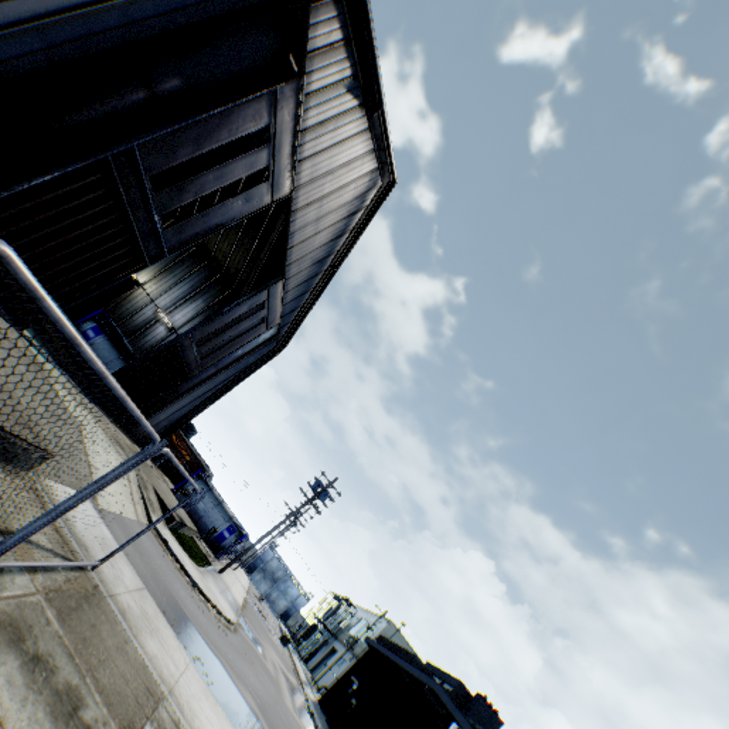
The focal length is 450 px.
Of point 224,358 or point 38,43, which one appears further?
point 224,358

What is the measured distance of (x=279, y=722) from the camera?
15487 mm

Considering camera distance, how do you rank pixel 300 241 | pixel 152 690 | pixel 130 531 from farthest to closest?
1. pixel 300 241
2. pixel 130 531
3. pixel 152 690

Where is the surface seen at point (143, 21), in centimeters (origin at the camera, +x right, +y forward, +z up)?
(-469, 942, 719)

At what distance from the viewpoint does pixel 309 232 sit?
21115mm

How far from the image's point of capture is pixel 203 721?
7630 mm

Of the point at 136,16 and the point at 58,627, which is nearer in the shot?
the point at 58,627

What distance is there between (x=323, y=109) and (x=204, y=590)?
1858 cm

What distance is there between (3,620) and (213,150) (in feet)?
44.4

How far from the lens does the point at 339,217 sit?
21.9m

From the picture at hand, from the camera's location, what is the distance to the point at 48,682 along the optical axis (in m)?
4.21

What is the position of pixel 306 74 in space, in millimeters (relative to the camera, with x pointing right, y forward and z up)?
(-1810, 13685, 8636)

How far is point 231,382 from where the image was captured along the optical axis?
29286mm

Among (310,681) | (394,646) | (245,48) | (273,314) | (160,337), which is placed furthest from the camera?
(310,681)

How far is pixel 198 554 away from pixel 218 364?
11091mm

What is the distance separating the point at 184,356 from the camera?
21.7 metres

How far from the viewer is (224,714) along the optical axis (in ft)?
29.9

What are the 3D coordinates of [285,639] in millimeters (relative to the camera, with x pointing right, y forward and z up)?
(-8083, 43713, -27330)

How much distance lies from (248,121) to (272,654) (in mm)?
30161

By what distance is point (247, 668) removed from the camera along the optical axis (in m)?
16.4

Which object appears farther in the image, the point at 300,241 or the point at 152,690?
the point at 300,241

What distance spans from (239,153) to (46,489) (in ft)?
38.6

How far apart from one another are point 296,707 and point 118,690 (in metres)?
21.7
